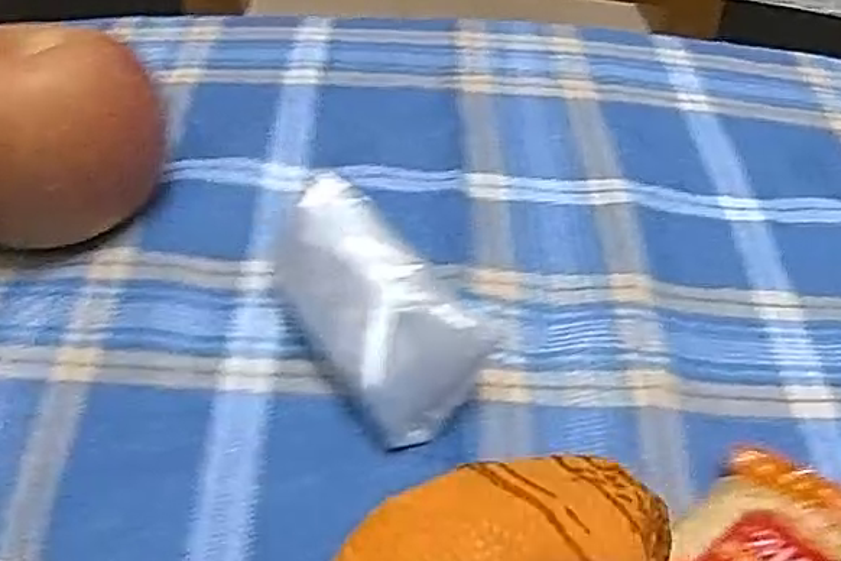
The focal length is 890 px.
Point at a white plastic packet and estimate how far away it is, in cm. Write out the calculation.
Location: (400, 344)
Edges: (319, 361), (420, 258)
Span in the image = √((420 - 319)² + (361 - 258)²) = 144 px
Real span ≈ 3.4 cm
Distance = focal length · real span / span in the image = 890 · 3.4 / 144 = 21.0 cm
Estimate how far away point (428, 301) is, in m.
0.197
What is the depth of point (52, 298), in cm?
22.4
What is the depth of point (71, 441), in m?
0.194
